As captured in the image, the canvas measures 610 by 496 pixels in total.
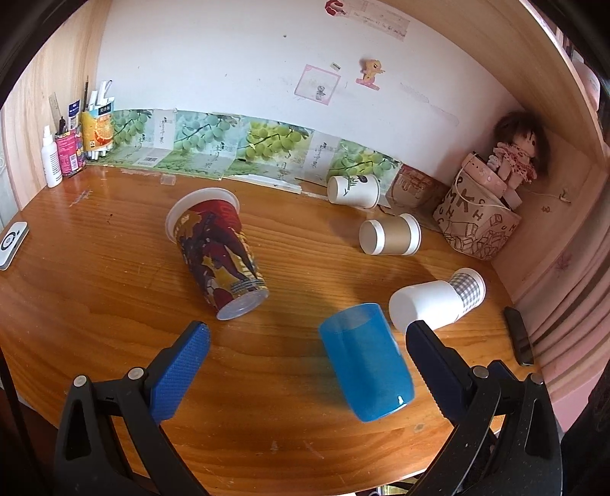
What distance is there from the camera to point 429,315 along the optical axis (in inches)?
9.42

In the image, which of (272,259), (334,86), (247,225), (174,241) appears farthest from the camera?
(334,86)

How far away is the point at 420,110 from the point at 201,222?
18.99 inches

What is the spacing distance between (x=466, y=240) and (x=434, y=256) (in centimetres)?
12.2

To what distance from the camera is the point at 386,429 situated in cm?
17.6

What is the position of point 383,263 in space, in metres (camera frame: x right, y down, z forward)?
(0.125, 0.013, 0.360)

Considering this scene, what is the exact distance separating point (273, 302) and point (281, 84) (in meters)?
0.40

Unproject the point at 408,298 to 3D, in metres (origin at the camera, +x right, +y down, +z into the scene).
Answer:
(0.118, 0.050, 0.247)

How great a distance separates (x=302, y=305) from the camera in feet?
0.86

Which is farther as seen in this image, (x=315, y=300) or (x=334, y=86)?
(x=334, y=86)

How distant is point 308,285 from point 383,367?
14.5 centimetres

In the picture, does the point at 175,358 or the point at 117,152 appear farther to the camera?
the point at 117,152

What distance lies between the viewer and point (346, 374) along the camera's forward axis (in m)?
0.17

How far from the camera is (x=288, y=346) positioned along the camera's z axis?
22.0 centimetres

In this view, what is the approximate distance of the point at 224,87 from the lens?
35.9 cm

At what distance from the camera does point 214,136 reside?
430 mm

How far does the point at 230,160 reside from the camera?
0.46m

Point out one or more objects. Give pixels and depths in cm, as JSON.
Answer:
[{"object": "blue cup", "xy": [366, 363], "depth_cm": 16.4}, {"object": "red printed plastic cup", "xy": [219, 254], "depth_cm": 19.5}]
